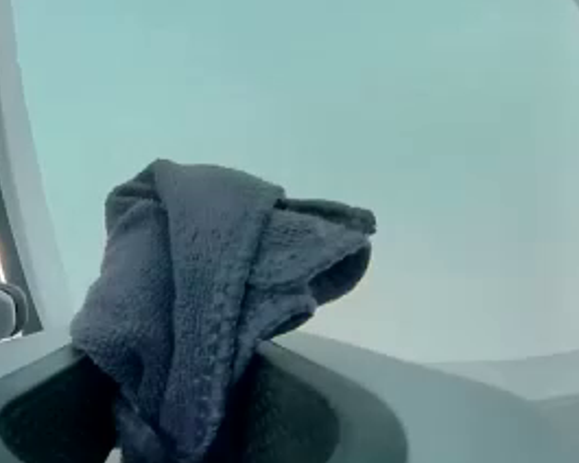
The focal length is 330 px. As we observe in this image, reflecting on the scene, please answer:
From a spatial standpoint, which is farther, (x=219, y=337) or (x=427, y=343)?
(x=427, y=343)

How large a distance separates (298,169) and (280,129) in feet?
0.129

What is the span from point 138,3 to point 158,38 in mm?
51

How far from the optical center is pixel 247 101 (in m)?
0.291

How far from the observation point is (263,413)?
9.2 cm

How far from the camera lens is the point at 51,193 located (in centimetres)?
34.8

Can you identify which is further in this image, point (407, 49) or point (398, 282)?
point (398, 282)

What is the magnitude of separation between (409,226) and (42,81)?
0.451m

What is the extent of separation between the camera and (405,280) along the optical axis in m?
0.313

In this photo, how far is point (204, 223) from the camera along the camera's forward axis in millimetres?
88

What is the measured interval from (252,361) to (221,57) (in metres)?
0.280

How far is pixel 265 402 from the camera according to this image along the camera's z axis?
0.091m

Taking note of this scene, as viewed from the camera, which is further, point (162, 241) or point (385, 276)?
point (385, 276)

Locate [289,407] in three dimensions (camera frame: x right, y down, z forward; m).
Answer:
(0.002, 0.044, 0.083)

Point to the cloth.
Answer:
(210, 287)

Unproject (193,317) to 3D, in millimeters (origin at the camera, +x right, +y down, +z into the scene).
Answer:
(-24, 23, 83)

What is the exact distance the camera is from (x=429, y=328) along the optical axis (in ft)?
1.054

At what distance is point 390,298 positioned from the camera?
0.320 meters
